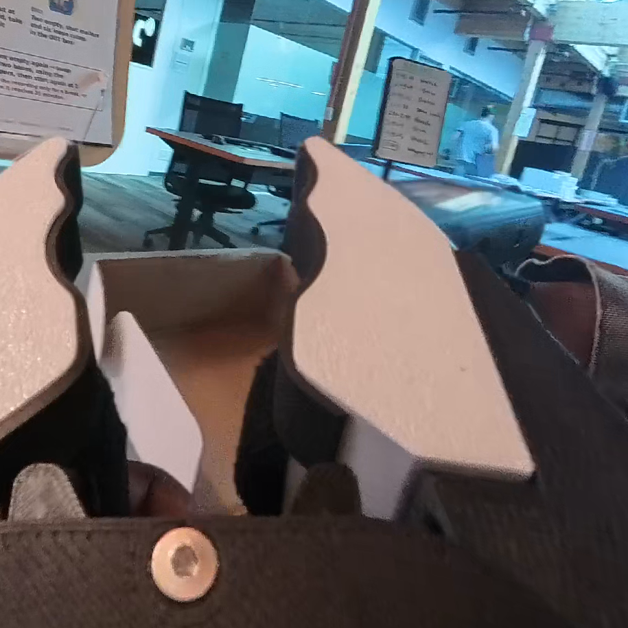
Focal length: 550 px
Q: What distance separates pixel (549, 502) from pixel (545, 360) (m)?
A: 0.020
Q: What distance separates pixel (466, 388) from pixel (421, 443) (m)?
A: 0.011
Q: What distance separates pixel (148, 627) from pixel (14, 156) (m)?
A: 0.472
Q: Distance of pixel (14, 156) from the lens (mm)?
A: 421
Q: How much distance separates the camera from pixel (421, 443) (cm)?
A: 7.2
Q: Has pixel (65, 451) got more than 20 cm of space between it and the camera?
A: No.
